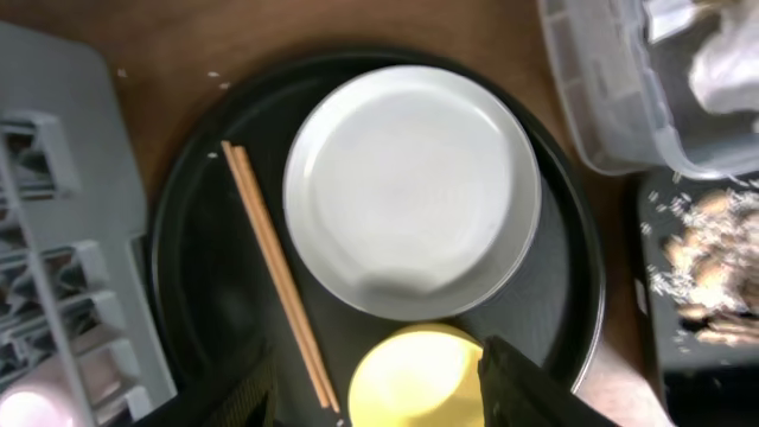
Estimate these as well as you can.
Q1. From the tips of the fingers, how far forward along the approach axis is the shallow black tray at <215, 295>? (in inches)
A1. 8.1 inches

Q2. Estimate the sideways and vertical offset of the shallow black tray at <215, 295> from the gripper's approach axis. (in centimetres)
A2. 14.4 centimetres to the left; 13.8 centimetres down

